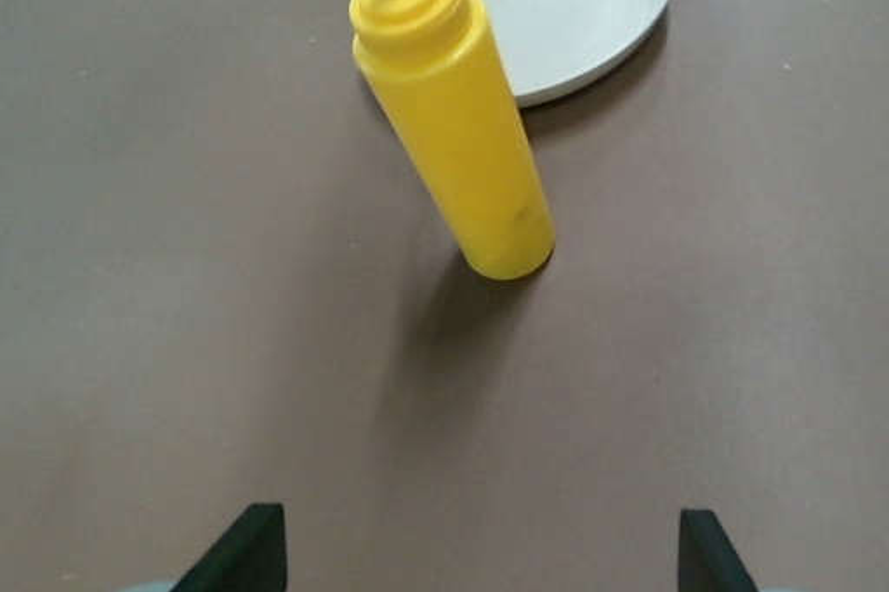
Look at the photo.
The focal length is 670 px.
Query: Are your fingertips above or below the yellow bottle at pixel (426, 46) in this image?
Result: Below.
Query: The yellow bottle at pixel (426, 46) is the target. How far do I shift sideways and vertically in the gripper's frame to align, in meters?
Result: Left: 0.021 m and up: 0.126 m.
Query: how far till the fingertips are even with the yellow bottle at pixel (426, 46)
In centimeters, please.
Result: 5.8 cm.
